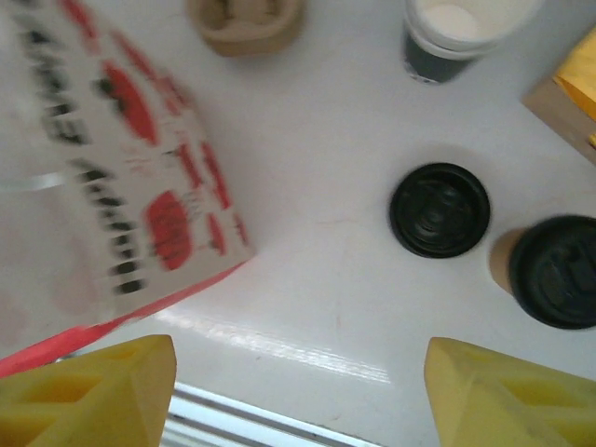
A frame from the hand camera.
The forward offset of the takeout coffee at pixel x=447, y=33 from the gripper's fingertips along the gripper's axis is 218 millimetres.
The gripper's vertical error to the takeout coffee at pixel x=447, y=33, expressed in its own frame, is 77 millimetres up.
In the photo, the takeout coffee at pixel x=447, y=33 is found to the right of the gripper.
